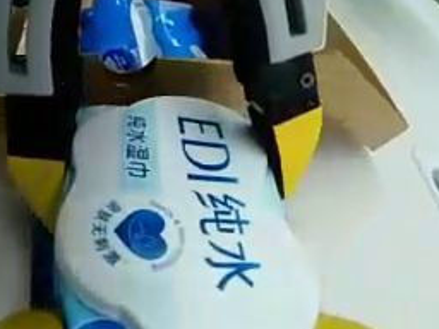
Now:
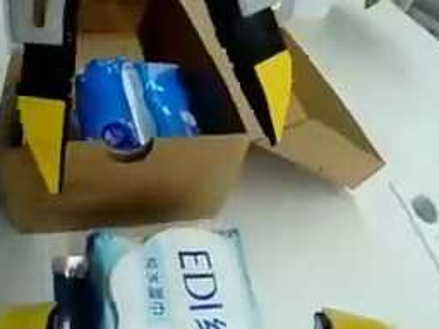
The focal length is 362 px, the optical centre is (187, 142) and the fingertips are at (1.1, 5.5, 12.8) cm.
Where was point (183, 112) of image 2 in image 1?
[193, 46]
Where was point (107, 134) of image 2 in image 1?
[108, 59]
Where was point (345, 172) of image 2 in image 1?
[367, 129]
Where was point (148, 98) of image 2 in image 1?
[156, 31]
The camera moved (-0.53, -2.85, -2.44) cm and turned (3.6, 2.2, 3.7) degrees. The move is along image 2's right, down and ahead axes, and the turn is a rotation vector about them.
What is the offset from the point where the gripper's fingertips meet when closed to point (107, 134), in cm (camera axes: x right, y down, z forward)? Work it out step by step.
In image 1: (108, 59)
Lens distortion: small
Without the rotation = (108, 59) rotated by (-3.6, -2.2, -3.7) degrees = (90, 88)
Parallax in y = 88 - 134 = -46 px
Pixels from centre = 88 - 142 = -54 px
Depth = (focal length * move down - pixels from centre * move ahead) / parallax = (362 * (-2.85) - (-54) * (-2.44)) / (-46) = (-1031.7 - 131.76) / (-46) = -1163.46 / (-46) = 25.3 cm
Right of the camera = (x - centre x) * depth / focal length = (107 - 187) * 25.3 / 362 = -5.6 cm
Down from the camera = (y - centre y) * depth / focal length = (134 - 142) * 25.3 / 362 = -0.6 cm
Offset = (right, down, depth) - fingertips = (-5.6, -0.6, 25.3) - (1.1, 5.5, 12.8) = (-6.7, -6.1, 12.5) cm
Between the fingers? no
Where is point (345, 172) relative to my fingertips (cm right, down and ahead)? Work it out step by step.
In image 1: (367, 129)
Lens distortion: too large to triangulate
Depth ~ 28.0 cm
Right of the camera ~ 13.1 cm
Down from the camera ~ 2.5 cm
Offset = (right, down, depth) - fingertips = (13.1, 2.5, 28.0) - (1.1, 5.5, 12.8) = (12.0, -3.0, 15.2) cm
Between the fingers? no
